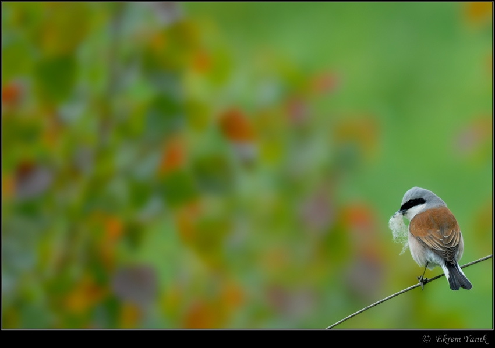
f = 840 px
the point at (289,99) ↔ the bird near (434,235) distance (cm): 33
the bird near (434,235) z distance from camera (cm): 117
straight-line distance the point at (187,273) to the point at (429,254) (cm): 41
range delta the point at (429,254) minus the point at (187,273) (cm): -20
